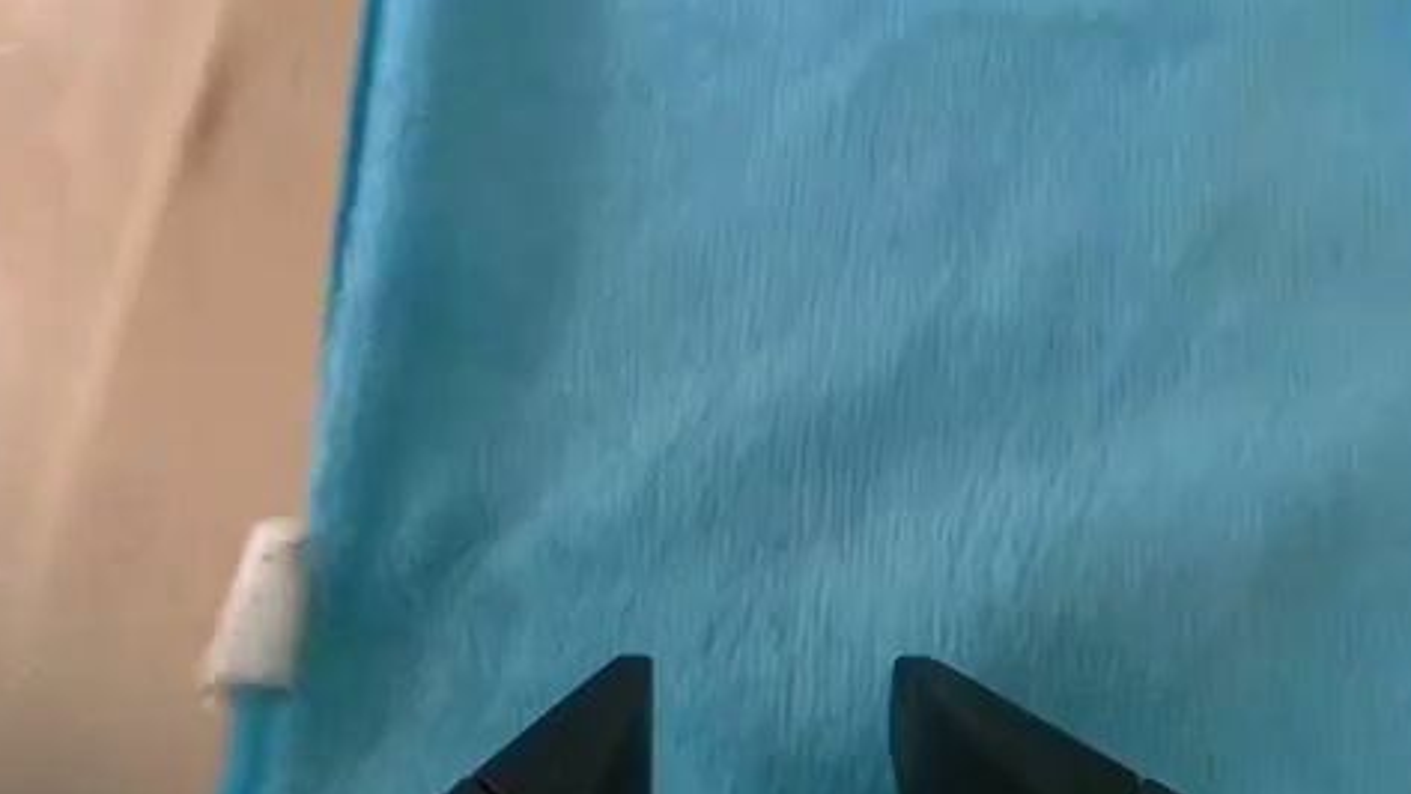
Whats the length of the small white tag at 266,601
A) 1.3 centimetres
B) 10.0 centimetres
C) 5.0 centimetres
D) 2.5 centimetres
D)
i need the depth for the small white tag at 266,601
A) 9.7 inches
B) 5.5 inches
B)
